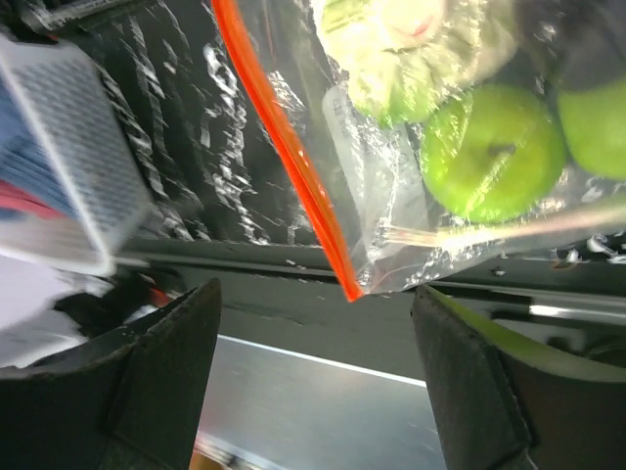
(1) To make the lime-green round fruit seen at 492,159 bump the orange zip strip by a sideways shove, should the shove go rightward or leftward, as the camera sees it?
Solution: Leftward.
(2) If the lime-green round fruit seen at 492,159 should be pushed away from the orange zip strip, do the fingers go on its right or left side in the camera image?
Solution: Left.
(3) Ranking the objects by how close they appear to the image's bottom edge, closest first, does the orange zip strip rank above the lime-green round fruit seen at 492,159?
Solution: No.
